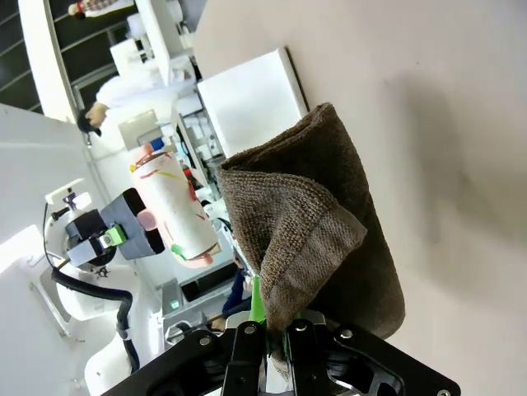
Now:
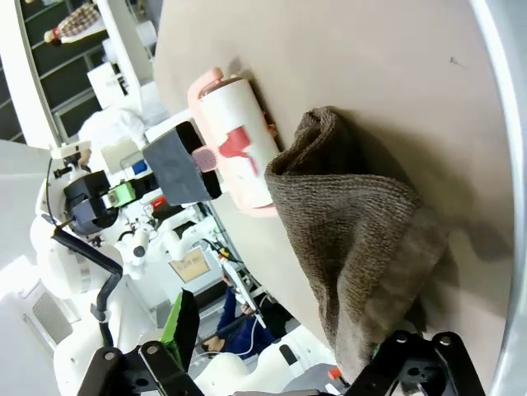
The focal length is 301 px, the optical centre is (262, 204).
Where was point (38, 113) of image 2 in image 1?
[57, 86]
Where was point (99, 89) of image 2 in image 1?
[120, 65]
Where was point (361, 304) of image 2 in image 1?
moved
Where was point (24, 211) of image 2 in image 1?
[38, 181]
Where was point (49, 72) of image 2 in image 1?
[71, 45]
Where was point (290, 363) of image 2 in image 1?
hidden
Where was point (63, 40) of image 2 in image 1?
[87, 14]
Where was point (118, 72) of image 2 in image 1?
[141, 48]
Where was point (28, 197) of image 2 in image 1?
[43, 167]
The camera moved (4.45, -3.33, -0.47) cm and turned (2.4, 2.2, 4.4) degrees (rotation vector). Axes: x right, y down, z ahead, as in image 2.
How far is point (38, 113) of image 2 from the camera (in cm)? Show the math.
In image 1: (57, 86)
Lens distortion: too large to triangulate
Depth by eye ≈ 410.1 cm
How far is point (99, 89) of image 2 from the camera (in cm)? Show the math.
In image 1: (120, 65)
Lens distortion: too large to triangulate
Depth by eye ≈ 410.6 cm
